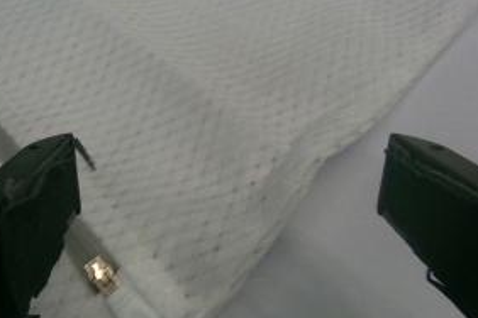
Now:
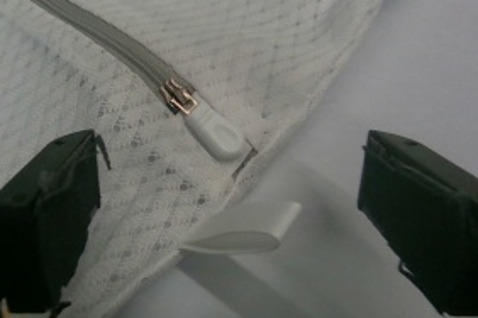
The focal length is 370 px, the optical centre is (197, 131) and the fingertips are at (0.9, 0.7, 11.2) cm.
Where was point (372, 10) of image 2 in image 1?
[300, 189]
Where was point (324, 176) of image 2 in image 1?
out of view
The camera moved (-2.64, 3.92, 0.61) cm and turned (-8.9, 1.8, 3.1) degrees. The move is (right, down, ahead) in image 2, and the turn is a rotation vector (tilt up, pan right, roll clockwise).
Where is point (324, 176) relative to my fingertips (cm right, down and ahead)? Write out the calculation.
Same point in image 1: out of view, so can't triangulate
Depth by eye ≈ 12.8 cm
Right of the camera = (x − centre x) × depth / focal length = (324 − 197) × 12.8 / 370 = 4.4 cm
Down from the camera = (y − centre y) × depth / focal length = (176 − 131) × 12.8 / 370 = 1.6 cm
Offset = (right, down, depth) − fingertips = (4.4, 1.6, 12.8) − (0.9, 0.7, 11.2) = (3.5, 0.9, 1.6) cm
Between the fingers? maybe
